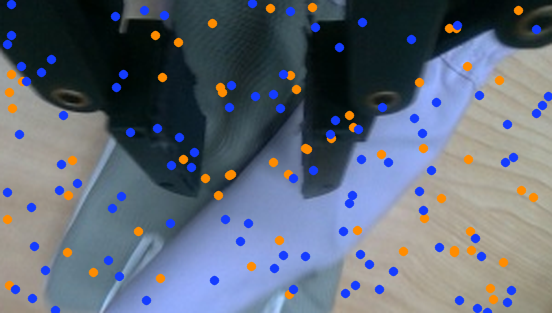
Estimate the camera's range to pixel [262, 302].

16.3 cm

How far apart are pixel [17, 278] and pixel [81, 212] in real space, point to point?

7.0 cm

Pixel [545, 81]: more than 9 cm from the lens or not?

yep

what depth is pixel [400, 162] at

11.0 cm

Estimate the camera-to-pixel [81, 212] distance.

14.4 cm

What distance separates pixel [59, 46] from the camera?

5.9 cm

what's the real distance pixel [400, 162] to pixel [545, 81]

8.6 cm

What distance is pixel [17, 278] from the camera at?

18.1 cm

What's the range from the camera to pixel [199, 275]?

9.5 cm

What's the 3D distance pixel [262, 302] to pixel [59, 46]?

13.2 cm

